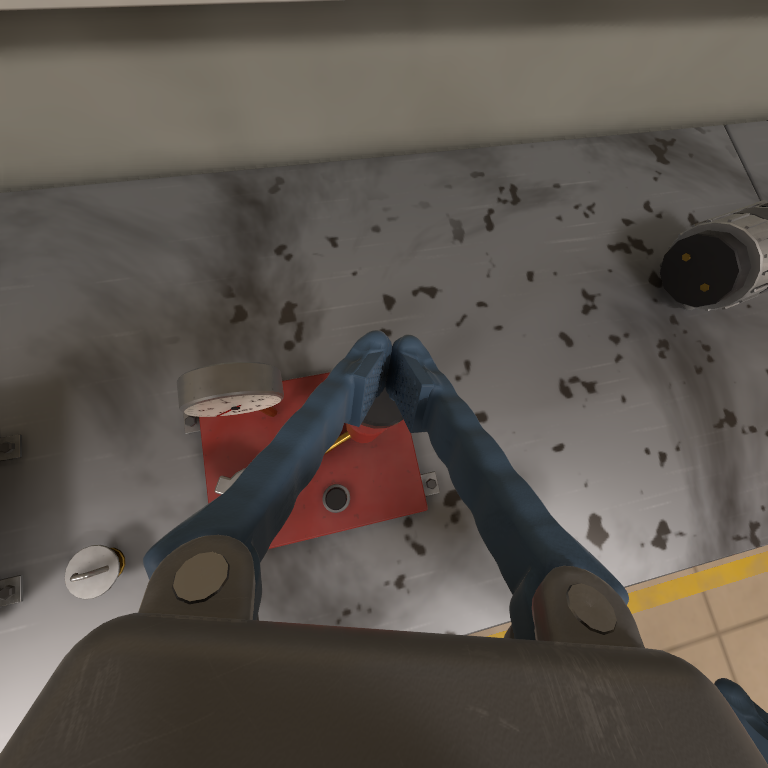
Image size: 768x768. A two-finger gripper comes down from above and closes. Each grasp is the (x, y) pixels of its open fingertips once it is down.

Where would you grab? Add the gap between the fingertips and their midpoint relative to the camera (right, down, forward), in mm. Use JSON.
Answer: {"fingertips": [[89, 536], [107, 602]], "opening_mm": 75, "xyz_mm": [-318, 206, 383]}

